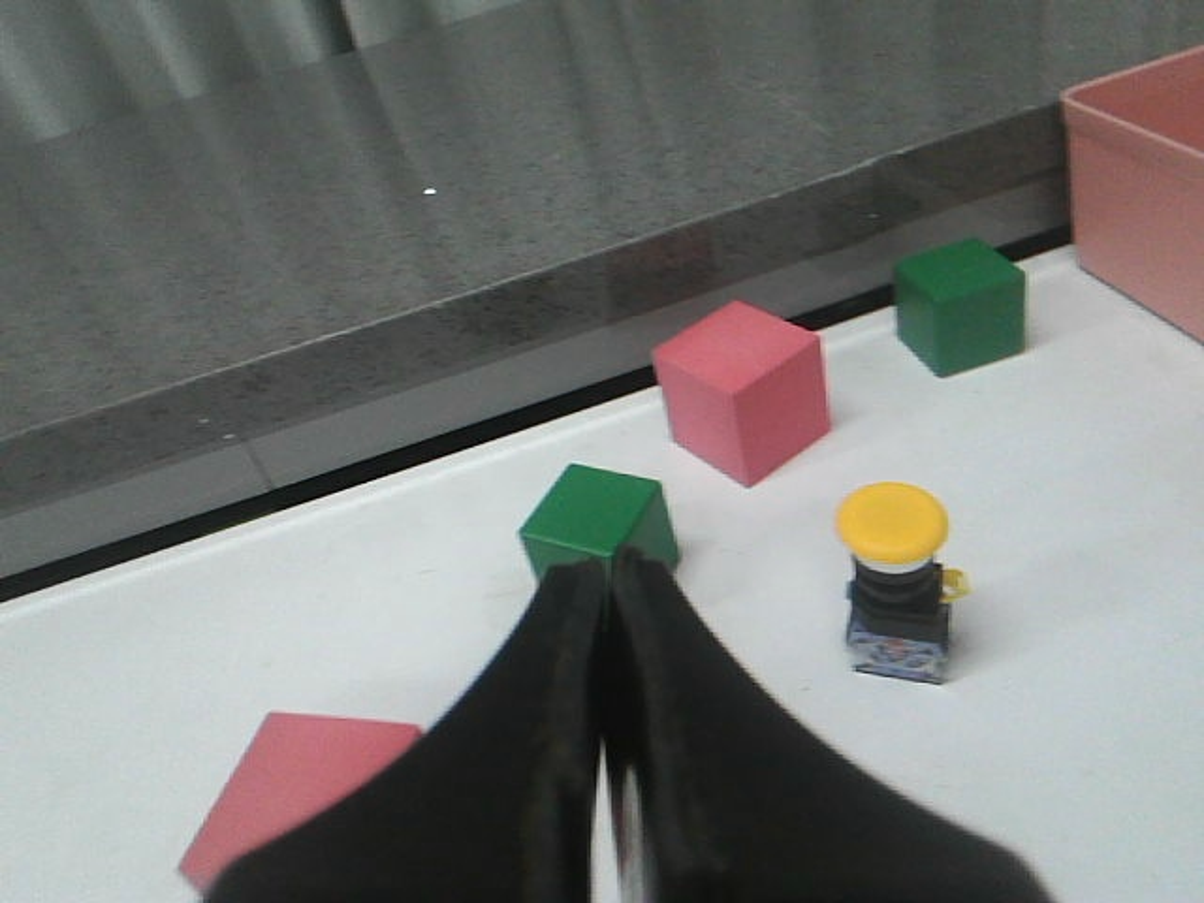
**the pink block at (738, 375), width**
Approximately 0.094 m.

